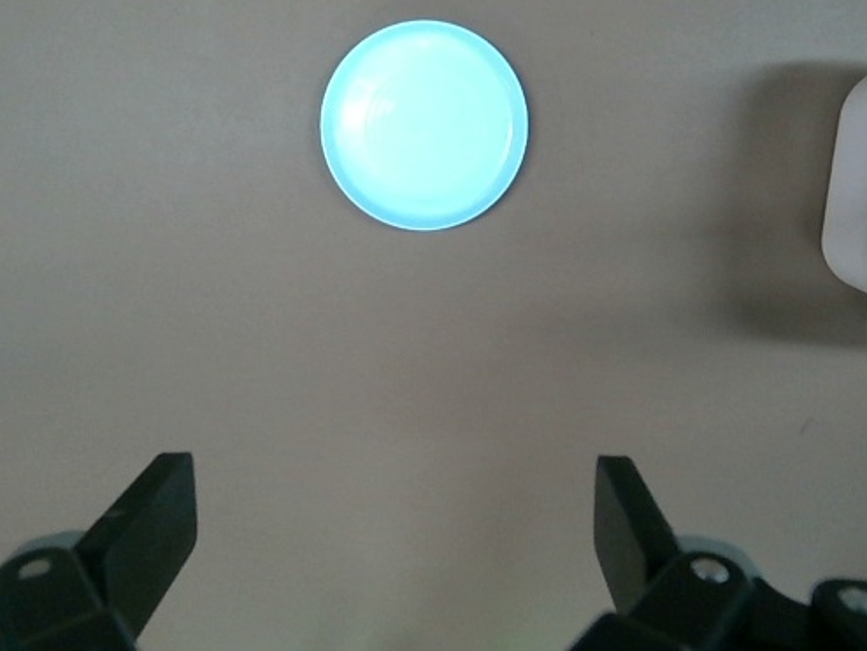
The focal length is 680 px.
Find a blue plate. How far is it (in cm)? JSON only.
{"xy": [425, 116], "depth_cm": 61.7}
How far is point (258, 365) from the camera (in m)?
0.661
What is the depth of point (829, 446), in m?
0.647
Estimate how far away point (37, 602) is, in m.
0.097
